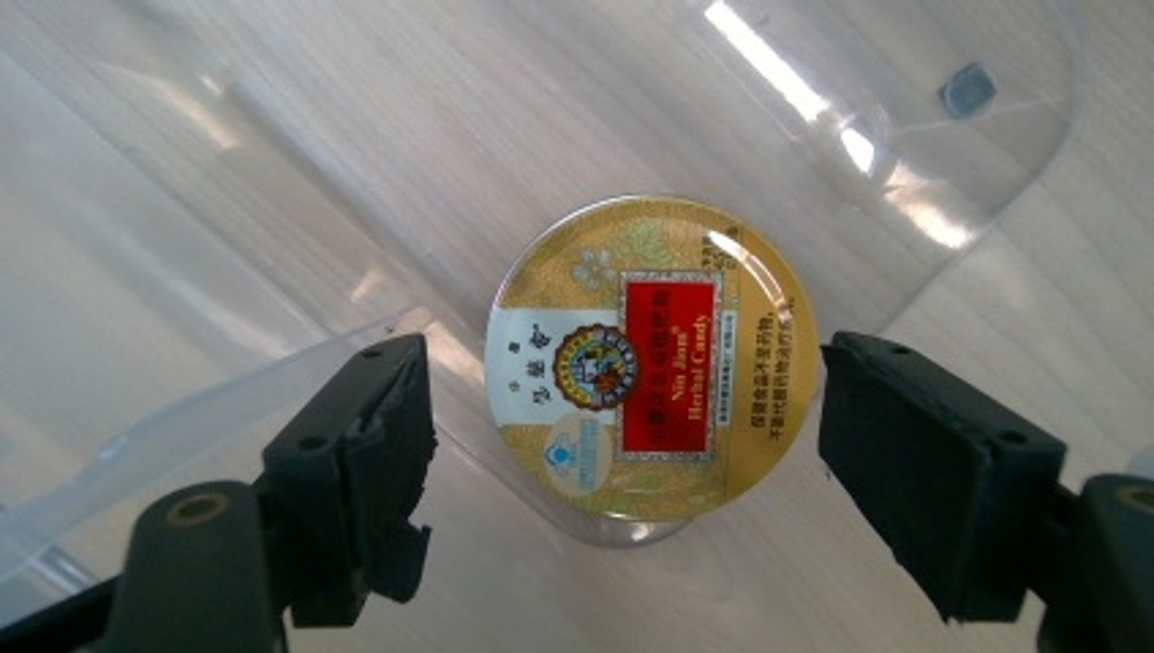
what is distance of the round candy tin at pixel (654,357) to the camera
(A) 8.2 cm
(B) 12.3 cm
(B)
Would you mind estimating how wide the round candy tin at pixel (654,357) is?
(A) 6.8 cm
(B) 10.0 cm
(A)
